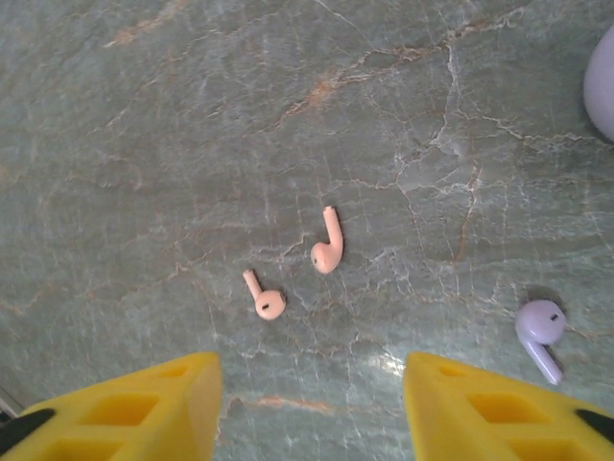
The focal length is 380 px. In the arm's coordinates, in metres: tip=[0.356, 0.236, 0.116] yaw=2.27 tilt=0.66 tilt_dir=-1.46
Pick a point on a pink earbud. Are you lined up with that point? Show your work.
Pink earbud: pixel (324, 254)
Where the gripper would land, going straight down: (421, 287)
Offset right in the picture ≈ -0.044 m
Offset up in the picture ≈ 0.013 m
Picture right, in the arm's axes = (cos(yaw), sin(yaw)) = (cos(2.27), sin(2.27)) = (-0.644, 0.765)
Picture up, in the arm's axes = (-sin(yaw), cos(yaw)) = (-0.765, -0.644)
Move = offset right × picture right + offset up × picture up = -0.044 × (-0.644, 0.765) + 0.013 × (-0.765, -0.644) = (0.018, -0.042) m
Goal = tip + move = (0.356, 0.236) + (0.018, -0.042) = (0.374, 0.194) m
Distance to move = √(0.018² + (-0.042)²) = 0.046 m
Lined up (within 0.02 m)? 0.046 ≥ 0.02, so no
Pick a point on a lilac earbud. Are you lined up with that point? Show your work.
Lilac earbud: pixel (540, 321)
Where the gripper would land, going straight down: (421, 287)
Offset right in the picture ≈ 0.047 m
Offset up in the picture ≈ -0.003 m
Picture right, in the arm's axes = (cos(yaw), sin(yaw)) = (cos(2.27), sin(2.27)) = (-0.644, 0.765)
Picture up, in the arm's axes = (-sin(yaw), cos(yaw)) = (-0.765, -0.644)
Move = offset right × picture right + offset up × picture up = 0.047 × (-0.644, 0.765) + (-0.003) × (-0.765, -0.644) = (-0.028, 0.038) m
Goal = tip + move = (0.356, 0.236) + (-0.028, 0.038) = (0.328, 0.274) m
Distance to move = √((-0.028)² + 0.038²) = 0.047 m
Lined up (within 0.02 m)? 0.047 ≥ 0.02, so no
